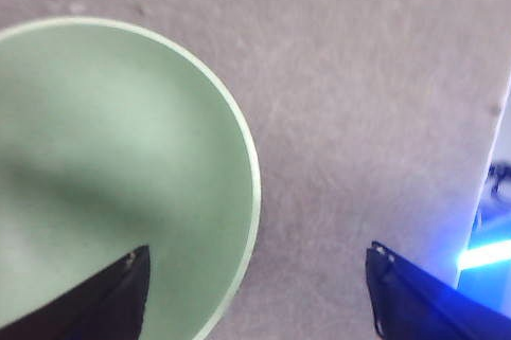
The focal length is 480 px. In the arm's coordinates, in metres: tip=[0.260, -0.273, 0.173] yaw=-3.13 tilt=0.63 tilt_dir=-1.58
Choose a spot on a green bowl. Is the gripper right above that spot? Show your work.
Green bowl: pixel (71, 195)
Spot straight below the gripper: (255, 279)
Offset right in the image ≈ -0.100 m
Offset up in the image ≈ 0.044 m
Image right, in the arm's axes = (cos(yaw), sin(yaw)) = (cos(-3.13), sin(-3.13)) = (-1.000, -0.012)
Image up, in the arm's axes = (-sin(yaw), cos(yaw)) = (0.012, -1.000)
Move = offset right × image right + offset up × image up = -0.100 × (-1.000, -0.012) + 0.044 × (0.012, -1.000) = (0.101, -0.043) m
New position = tip + move = (0.260, -0.273) + (0.101, -0.043) = (0.361, -0.316) m
Length of the move = √(0.101² + (-0.043)²) = 0.110 m
Lined up (within 0.02 m)? 0.110 ≥ 0.02, so no
